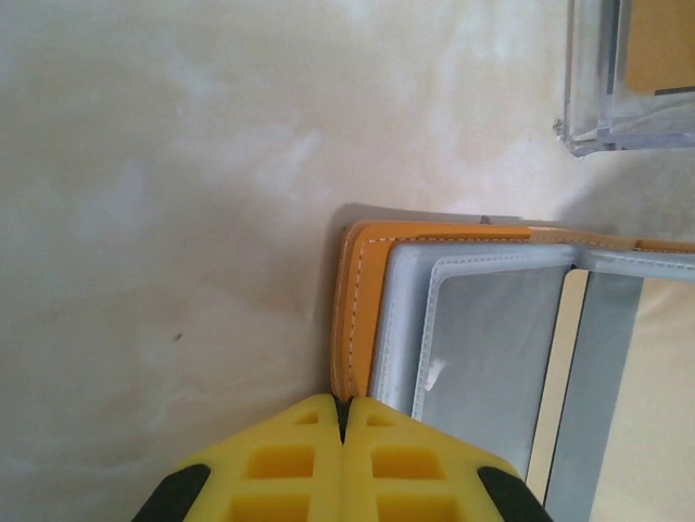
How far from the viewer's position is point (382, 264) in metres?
0.09

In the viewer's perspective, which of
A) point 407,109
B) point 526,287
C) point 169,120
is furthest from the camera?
point 526,287

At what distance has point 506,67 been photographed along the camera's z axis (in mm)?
99

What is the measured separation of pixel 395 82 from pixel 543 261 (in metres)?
0.06

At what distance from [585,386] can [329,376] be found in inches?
3.84

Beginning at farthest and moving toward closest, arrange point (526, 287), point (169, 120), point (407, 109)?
point (526, 287) > point (407, 109) > point (169, 120)

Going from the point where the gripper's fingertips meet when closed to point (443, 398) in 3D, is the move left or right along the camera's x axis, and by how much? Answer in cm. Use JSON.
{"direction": "right", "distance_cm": 2.5}

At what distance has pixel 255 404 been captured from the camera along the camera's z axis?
0.09 metres

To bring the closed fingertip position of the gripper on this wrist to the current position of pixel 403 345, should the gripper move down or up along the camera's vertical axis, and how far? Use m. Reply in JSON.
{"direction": "up", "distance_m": 0.017}

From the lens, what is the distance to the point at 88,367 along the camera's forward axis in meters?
0.07

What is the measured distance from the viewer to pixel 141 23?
61mm

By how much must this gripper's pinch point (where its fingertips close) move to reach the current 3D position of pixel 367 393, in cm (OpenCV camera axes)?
(0.5, -0.7, -0.2)

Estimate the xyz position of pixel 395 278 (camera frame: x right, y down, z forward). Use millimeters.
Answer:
(11, 3, 85)

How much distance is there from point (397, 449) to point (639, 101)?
10.2 centimetres

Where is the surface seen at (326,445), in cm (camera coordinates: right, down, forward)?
(-0.2, 2.9, 7.0)

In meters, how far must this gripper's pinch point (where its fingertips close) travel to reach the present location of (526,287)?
0.06

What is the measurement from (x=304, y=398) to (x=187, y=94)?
0.212ft

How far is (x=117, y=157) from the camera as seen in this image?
0.211ft

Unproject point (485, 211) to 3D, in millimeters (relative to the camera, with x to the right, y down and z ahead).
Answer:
(37, -13, 108)

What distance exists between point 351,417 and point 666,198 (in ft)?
0.48

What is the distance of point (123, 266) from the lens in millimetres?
69

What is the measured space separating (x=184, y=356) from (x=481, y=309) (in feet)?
0.23

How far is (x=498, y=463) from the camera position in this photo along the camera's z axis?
64 mm

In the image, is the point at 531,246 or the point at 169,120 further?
the point at 531,246

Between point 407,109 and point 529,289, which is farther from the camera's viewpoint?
point 529,289

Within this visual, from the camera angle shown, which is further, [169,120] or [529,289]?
[529,289]

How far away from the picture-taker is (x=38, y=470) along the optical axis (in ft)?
0.23
